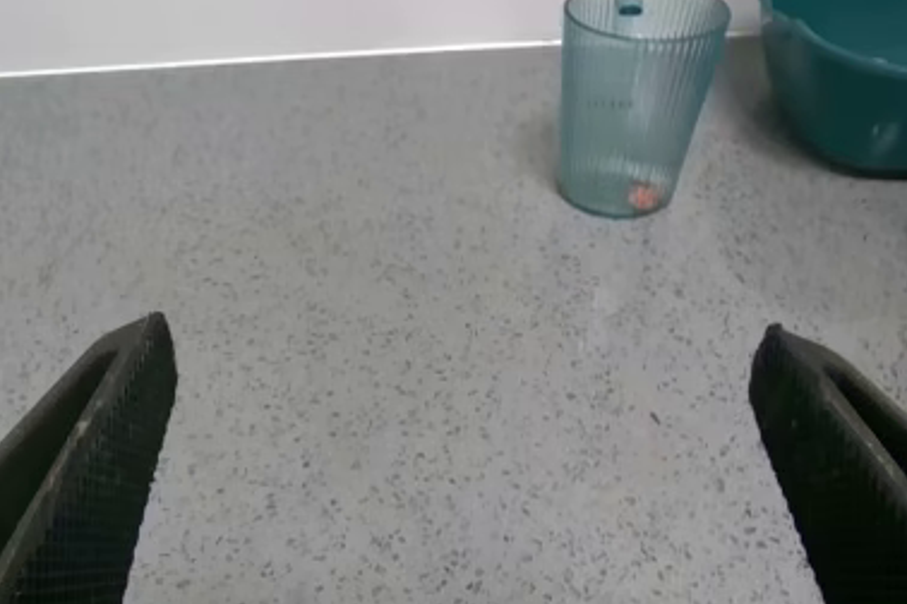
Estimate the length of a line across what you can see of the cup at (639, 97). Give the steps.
Actual span ~ 7.5 cm
Endpoints: (560, 95), (704, 100)
Span in the image = sqrt((704 - 560)**2 + (100 - 95)**2) = 144 px
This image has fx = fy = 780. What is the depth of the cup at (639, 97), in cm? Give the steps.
Distance = focal length * actual span / span in the image = 780 * 7.5 / 144 = 40.6 cm
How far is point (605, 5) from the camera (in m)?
0.44
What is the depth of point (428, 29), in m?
0.62
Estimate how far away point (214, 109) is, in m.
0.58
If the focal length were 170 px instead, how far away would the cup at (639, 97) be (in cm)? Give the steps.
Distance = focal length * actual span / span in the image = 170 * 7.5 / 144 = 8.9 cm
